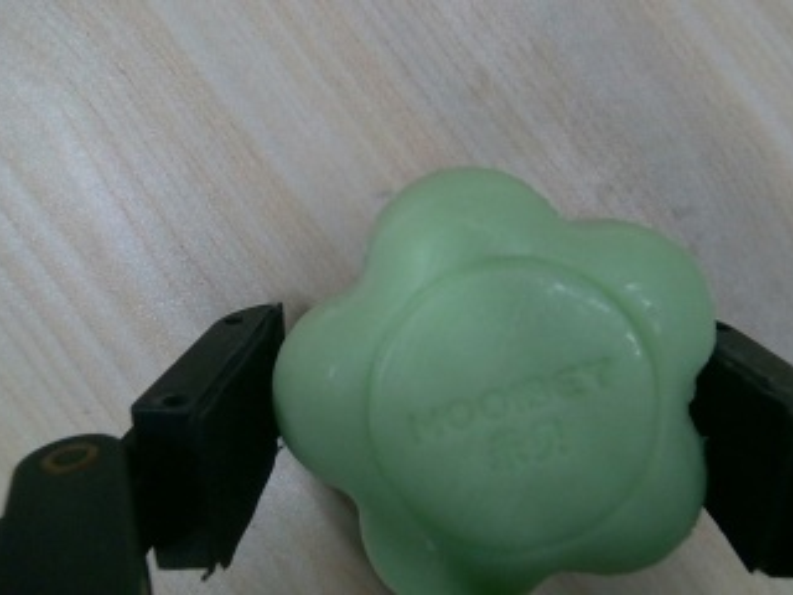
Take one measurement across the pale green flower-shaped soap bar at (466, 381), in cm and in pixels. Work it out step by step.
Real size ≈ 5.2 cm
Edges: (276, 381), (692, 381)
Size in pixels = 692 − 276 = 416 px
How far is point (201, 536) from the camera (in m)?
0.07
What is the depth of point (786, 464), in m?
0.06
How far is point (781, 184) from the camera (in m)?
0.11
